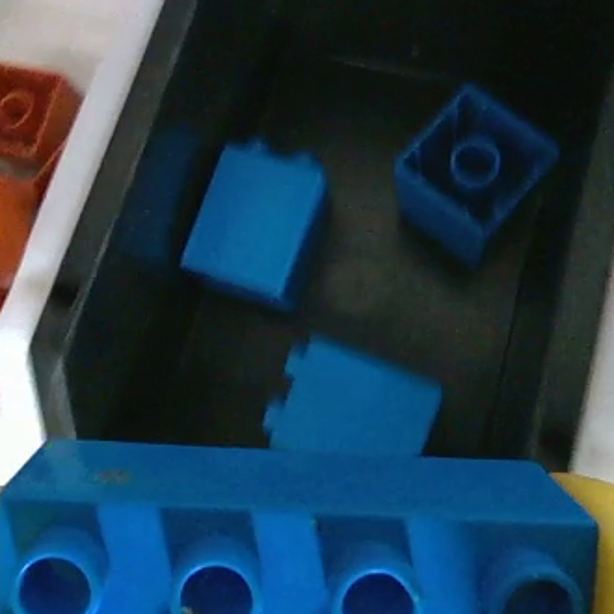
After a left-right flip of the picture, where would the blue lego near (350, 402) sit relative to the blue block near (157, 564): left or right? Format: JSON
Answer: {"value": "left"}
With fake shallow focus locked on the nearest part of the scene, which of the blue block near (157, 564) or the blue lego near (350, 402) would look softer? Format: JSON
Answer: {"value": "the blue lego"}
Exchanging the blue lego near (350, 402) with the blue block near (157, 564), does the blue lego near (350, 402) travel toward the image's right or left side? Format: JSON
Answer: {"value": "left"}
